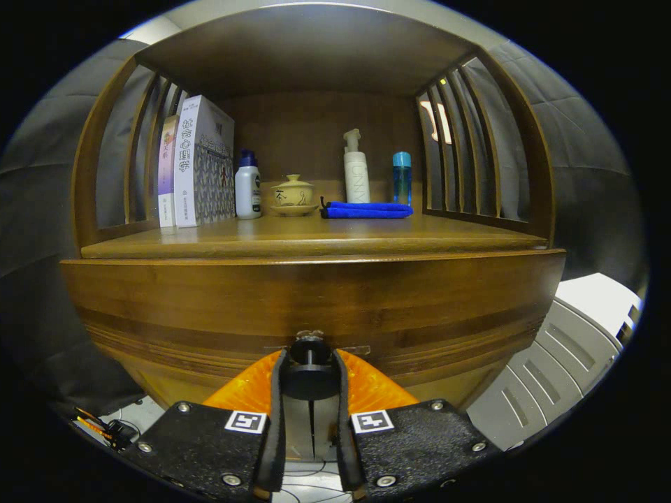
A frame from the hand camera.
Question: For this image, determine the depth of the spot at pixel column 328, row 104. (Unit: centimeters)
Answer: Roughly 43.4 cm.

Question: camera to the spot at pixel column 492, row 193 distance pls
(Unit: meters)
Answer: The spot at pixel column 492, row 193 sits about 0.269 m away.

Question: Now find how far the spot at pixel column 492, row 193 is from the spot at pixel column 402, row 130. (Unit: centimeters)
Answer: Best guess: 31.2 cm.

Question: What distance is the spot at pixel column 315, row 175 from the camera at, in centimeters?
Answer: It's roughly 47.3 cm from the lens.

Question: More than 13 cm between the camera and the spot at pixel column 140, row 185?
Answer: Yes.

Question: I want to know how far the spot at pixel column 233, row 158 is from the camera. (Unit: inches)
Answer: It's roughly 17.2 in from the lens.

